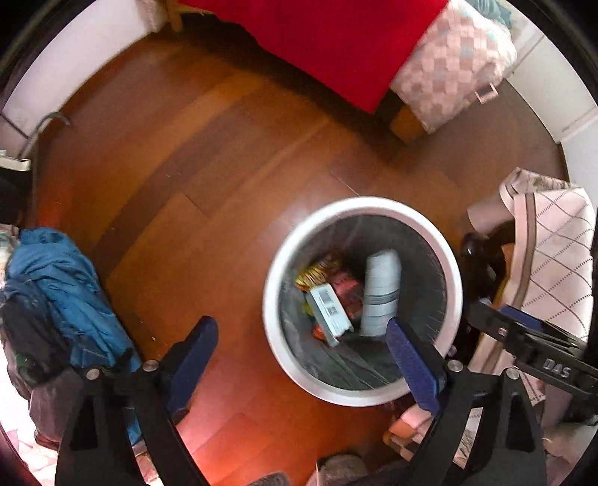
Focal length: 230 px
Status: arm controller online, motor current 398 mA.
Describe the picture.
A gripper with two dark jaws is above a wooden floor with a lined round bin holding some trash, a bed with a red cover at the top, and a pile of blue and dark fabric on the left.
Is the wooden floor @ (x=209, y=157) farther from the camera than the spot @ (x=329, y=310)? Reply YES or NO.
YES
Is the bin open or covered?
The bin is open, with its contents visible from above.
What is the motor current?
398 mA
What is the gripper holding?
Nothing; it's empty.
